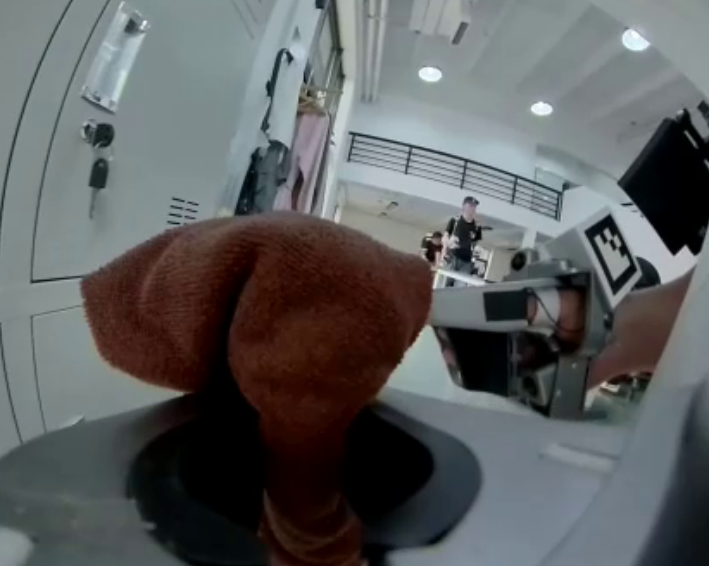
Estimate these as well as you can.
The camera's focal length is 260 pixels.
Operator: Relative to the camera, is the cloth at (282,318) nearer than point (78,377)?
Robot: Yes
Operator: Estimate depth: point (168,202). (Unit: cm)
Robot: 26.8 cm from the camera.
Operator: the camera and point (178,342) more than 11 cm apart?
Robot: No
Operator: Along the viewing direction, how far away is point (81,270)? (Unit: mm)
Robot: Roughly 165 mm.
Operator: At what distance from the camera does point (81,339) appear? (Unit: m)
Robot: Estimated at 0.182 m.
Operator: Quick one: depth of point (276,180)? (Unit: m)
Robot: 1.044 m or so.
